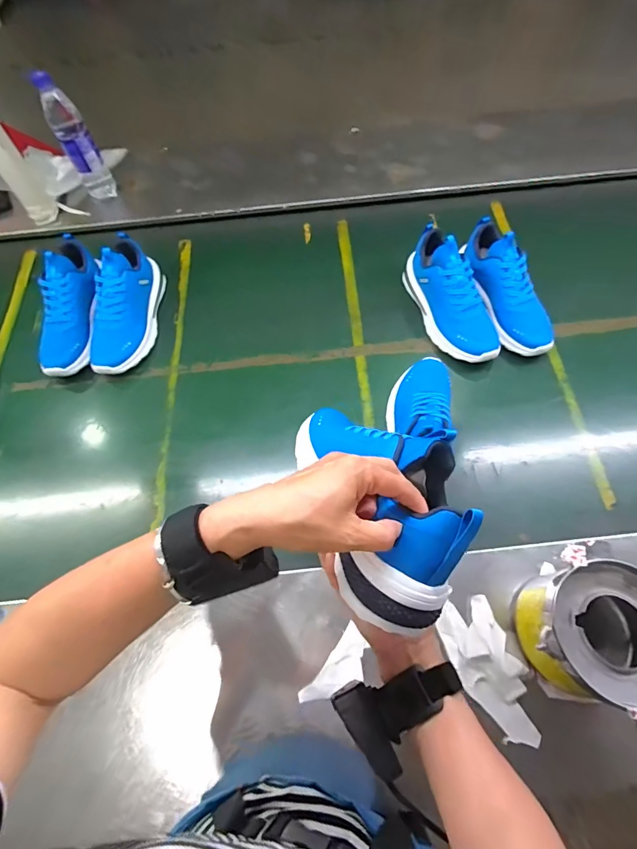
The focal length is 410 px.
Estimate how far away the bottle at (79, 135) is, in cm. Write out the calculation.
Edge pixels: (37, 70), (111, 198)
Actual size across the line of sight ≈ 29.9 cm
Size in the image = √((111 − 37)² + (198 − 70)²) = 148 px
Distance = focal length × actual size ÷ size in the image = 410 × 29.9 ÷ 148 = 82.8 cm
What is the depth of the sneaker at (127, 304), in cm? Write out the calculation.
Edge pixels: (123, 233), (108, 375)
Actual size across the line of sight ≈ 26.0 cm
Size in the image = √((123 − 108)² + (375 − 233)²) = 143 px
Distance = focal length × actual size ÷ size in the image = 410 × 26.0 ÷ 143 = 74.5 cm
